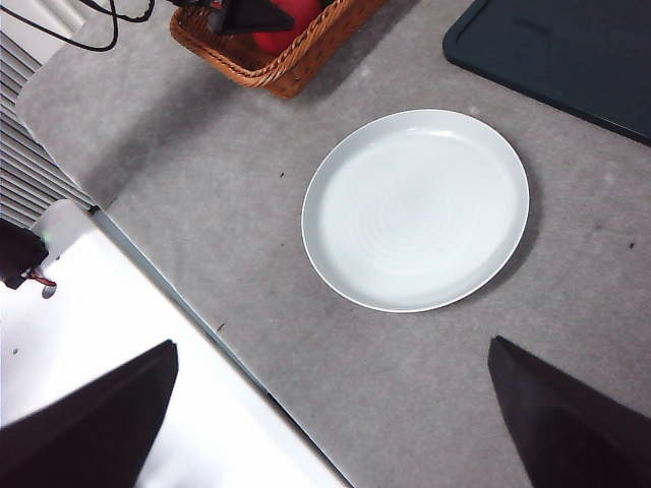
how far is it the spot at [125, 146] to the worktop at [204, 203]
6.3 inches
Please report the distance between the lens and the spot at [96, 258].
19.5 inches
What's the distance to the spot at [538, 31] from the camera position?
16.4 inches
For this image, determine the depth of the worktop at [204, 203].
18.7 inches
